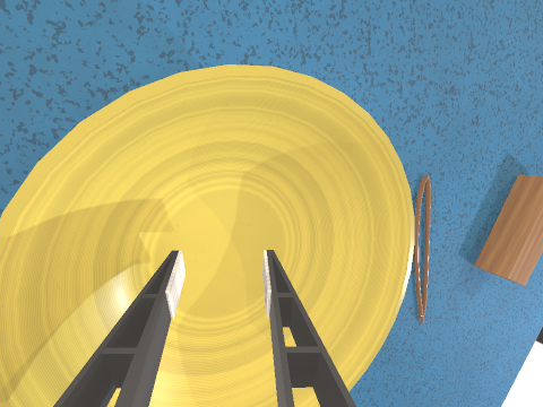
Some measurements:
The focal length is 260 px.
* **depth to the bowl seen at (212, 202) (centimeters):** 12.9
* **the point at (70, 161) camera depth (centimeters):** 6.5
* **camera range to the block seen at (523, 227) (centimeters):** 25.2
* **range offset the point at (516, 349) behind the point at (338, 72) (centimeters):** 21.8
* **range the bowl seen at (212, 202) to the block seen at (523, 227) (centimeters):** 27.6
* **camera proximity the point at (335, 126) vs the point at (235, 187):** point at (335, 126)
